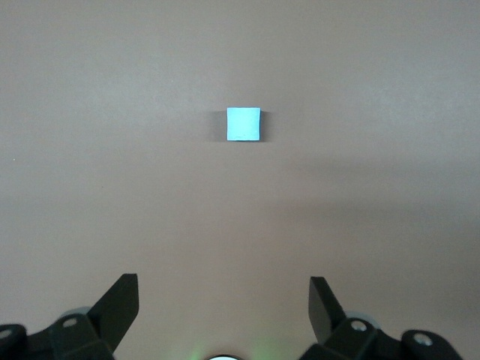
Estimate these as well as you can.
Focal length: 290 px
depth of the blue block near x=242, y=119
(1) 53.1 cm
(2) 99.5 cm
1
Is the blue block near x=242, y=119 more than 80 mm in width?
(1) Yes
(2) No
2
